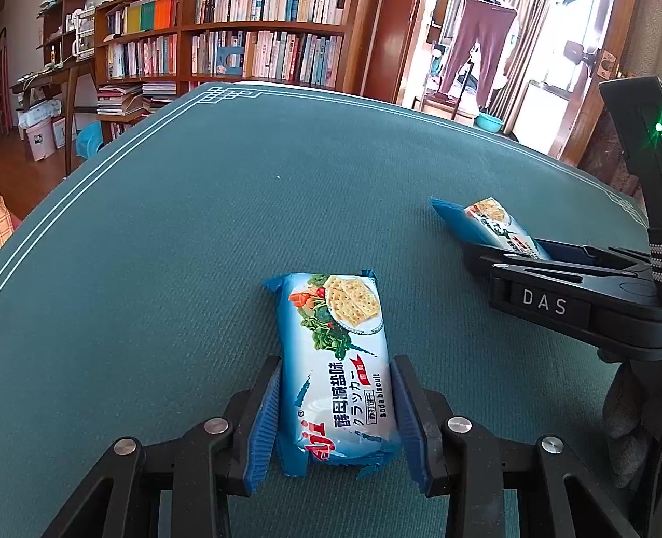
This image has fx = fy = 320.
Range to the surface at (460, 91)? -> 233.5 centimetres
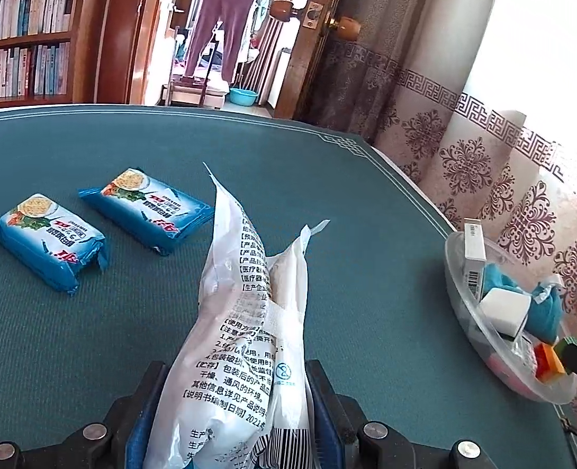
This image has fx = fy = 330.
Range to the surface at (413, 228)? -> 38.5 centimetres
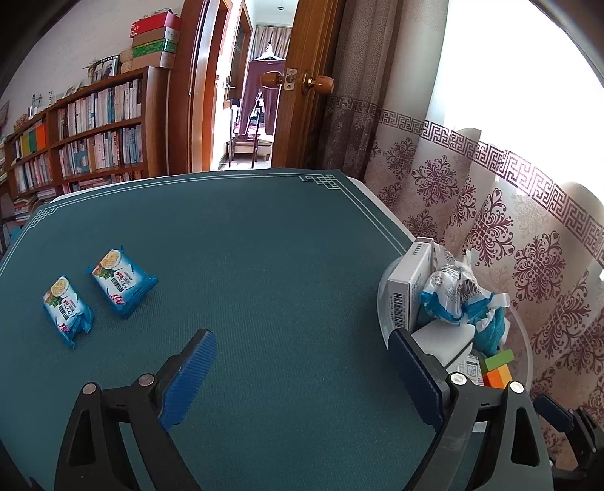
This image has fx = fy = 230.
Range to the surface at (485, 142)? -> 30.3 centimetres
